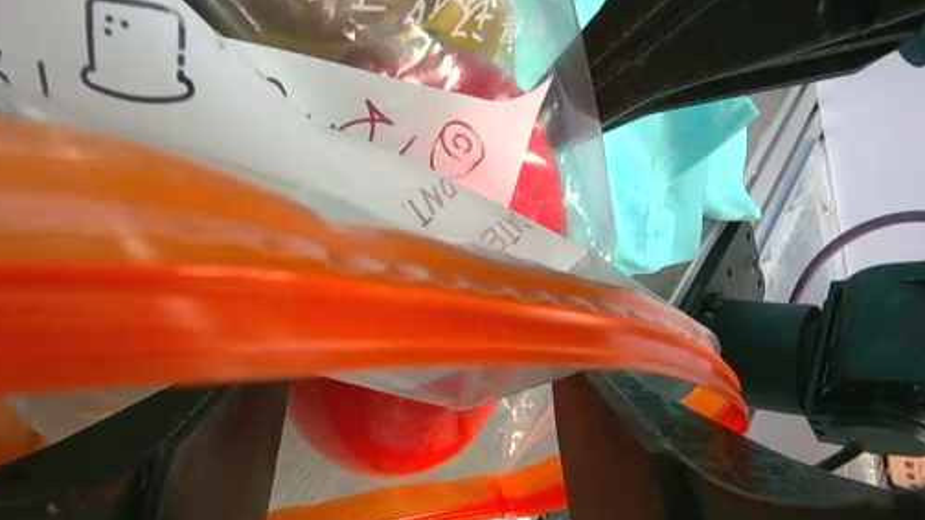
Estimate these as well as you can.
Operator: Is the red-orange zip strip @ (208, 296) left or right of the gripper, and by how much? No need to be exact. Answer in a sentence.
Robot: In the left-right direction, the red-orange zip strip @ (208, 296) is displaced from the claw by 2 centimeters left.
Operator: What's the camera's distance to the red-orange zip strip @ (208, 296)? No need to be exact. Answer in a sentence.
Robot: The distance from the camera to the red-orange zip strip @ (208, 296) is 7 centimeters.
